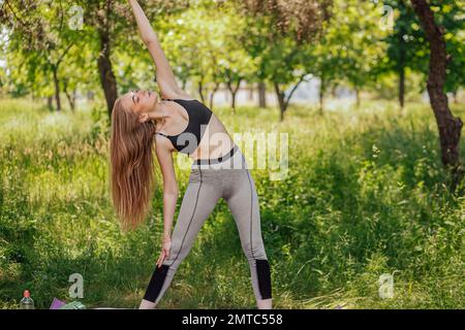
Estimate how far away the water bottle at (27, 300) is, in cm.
487.3
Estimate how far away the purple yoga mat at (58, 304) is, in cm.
477.0
